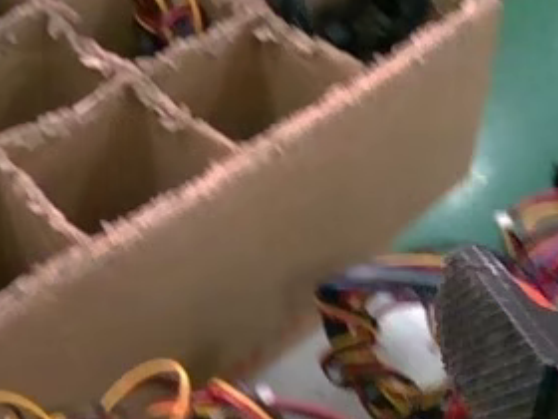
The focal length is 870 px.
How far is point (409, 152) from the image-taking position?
50.6 centimetres

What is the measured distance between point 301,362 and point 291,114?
150 millimetres

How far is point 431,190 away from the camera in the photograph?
548 millimetres

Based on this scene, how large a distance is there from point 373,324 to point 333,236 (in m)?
0.079

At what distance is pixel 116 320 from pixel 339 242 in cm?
15.9

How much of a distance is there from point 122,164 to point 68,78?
0.212ft

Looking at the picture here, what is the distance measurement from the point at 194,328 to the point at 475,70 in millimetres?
223

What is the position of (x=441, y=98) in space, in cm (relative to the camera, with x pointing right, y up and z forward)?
(8.6, 6.0, 50.4)

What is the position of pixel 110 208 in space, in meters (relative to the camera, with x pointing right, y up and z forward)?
(-0.094, 0.001, 0.478)

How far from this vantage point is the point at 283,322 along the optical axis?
49.4 cm

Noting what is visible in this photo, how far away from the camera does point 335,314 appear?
0.412m

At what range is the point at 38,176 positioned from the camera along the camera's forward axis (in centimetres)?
42.7

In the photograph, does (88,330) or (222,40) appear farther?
(222,40)

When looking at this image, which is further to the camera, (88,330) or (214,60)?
(214,60)

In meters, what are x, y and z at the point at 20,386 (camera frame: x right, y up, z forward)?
(-0.109, -0.075, 0.353)

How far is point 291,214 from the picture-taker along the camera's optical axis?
17.56 inches

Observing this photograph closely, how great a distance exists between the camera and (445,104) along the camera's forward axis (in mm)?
512

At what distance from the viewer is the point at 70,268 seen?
34.7 centimetres

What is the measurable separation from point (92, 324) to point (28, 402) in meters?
0.043

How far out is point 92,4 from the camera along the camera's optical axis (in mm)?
518
